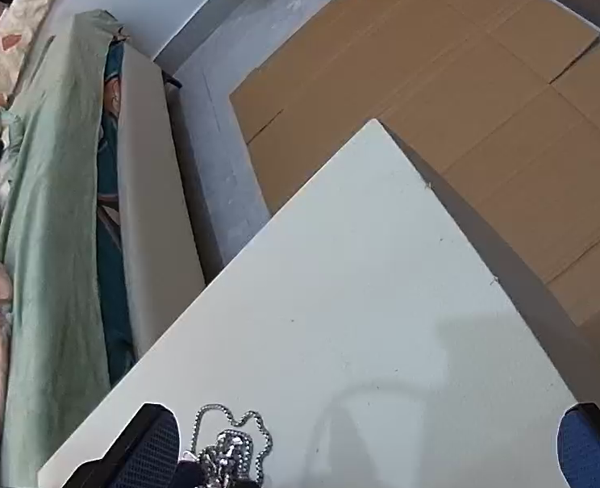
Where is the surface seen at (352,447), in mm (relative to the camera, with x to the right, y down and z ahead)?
(20, 84, 193)

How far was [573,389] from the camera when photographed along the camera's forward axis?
146mm

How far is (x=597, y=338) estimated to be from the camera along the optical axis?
0.508m

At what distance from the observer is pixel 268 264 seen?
0.873 ft

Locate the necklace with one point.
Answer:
[229,457]

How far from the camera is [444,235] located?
19.6 centimetres

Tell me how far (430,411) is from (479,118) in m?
0.674

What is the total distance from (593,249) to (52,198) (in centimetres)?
79.2

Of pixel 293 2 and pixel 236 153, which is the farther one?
pixel 293 2

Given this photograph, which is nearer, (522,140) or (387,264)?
(387,264)

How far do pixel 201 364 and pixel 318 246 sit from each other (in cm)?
10.1

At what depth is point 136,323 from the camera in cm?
69.7

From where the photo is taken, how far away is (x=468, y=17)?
844 millimetres

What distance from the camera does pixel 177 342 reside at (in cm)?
30.2

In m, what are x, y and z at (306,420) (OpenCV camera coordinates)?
(0.002, 0.079, 0.215)

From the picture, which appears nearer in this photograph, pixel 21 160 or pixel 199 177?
pixel 21 160

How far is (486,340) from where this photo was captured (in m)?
0.168

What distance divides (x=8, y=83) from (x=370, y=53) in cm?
127.1
